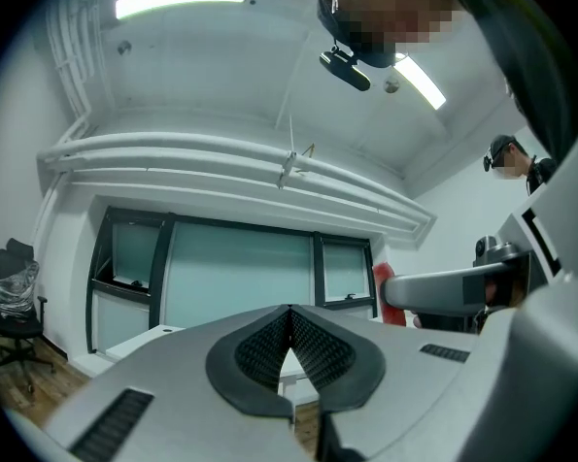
**At what distance from the camera does the point at (171, 149) appear? Reply in plain English.**
Along the camera's viewing axis, the point at (171, 149) is 0.96 m out.

**Not the pixel distance, the real one: how far is the point at (317, 158) from the point at (326, 201)? Reply in plain English.**
Taking depth into account, the point at (317, 158) and the point at (326, 201) are 0.70 m apart.

**How far does the camera sit from the point at (327, 216)? Reply in plain English.**
The distance from the camera to the point at (327, 216) is 1.60 m.

**Along the viewing direction, how far away is the point at (317, 158)? Reply in plain English.**
In camera coordinates, the point at (317, 158) has a depth of 1.82 m.

**Range to the point at (251, 256)? Reply in plain English.**
The point at (251, 256) is at a depth of 1.54 m.

**Estimate depth: the point at (326, 201). Reply in plain English.**
The point at (326, 201) lies at roughly 1.54 m from the camera.

**camera to the point at (253, 127) distance pls
Reply in plain English.**
From the viewpoint of this photo, the point at (253, 127) is 1.68 m away.

